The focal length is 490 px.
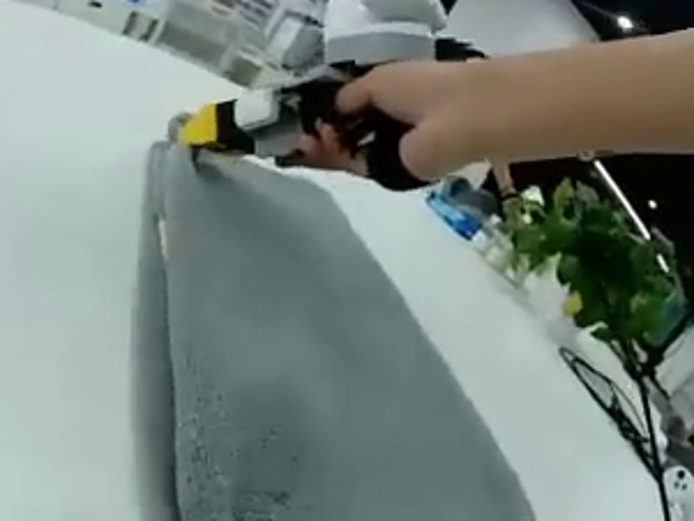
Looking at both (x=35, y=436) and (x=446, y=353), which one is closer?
(x=35, y=436)

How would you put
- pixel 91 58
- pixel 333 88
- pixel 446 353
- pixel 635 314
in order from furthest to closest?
pixel 635 314
pixel 91 58
pixel 446 353
pixel 333 88

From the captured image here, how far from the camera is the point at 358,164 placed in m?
0.291

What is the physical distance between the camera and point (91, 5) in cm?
211.5

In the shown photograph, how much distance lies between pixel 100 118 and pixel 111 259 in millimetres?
219

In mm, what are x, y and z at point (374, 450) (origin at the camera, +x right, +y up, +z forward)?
(11, -62, 155)

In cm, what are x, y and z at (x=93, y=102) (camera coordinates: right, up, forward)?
(-22.0, 15.2, 38.6)

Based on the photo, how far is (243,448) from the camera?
129mm

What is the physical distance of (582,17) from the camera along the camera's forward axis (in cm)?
334.3

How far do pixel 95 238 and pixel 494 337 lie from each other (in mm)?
435

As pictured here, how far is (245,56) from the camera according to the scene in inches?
104.74

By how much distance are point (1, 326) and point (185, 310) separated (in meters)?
0.067

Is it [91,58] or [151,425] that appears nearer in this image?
[151,425]

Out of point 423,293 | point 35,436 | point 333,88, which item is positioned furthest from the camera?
point 423,293

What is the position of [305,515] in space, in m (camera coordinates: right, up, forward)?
(-0.009, -0.070, 0.122)

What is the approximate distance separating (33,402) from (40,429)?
0.41 inches

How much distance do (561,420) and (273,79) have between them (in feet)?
8.445

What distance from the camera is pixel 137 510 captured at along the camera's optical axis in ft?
0.366

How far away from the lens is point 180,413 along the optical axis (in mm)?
133

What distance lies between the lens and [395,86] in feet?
0.827

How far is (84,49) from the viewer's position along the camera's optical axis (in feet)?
1.919

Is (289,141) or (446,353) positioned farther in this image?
(446,353)

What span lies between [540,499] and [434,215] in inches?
32.41
